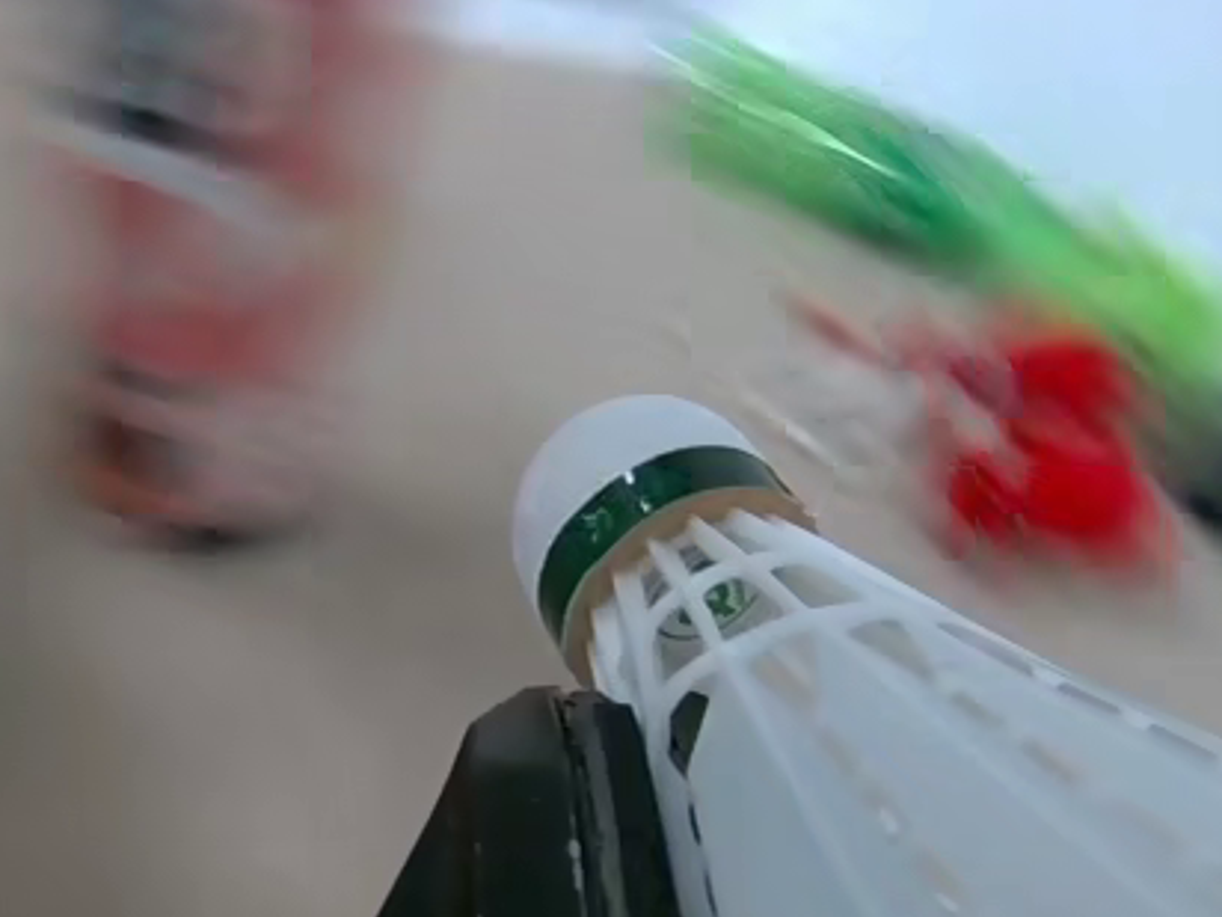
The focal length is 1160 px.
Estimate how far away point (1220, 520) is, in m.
0.497
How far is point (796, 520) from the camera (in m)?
0.101
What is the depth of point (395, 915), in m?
0.070
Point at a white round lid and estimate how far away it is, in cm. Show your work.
Pixel: (624, 431)
Edges: (515, 537), (704, 409)
Size in the image = sqrt((704 - 515)**2 + (537 - 409)**2) = 228 px
True size ~ 2.1 cm
Depth = focal length * true size / size in the image = 1160 * 2.1 / 228 = 10.7 cm
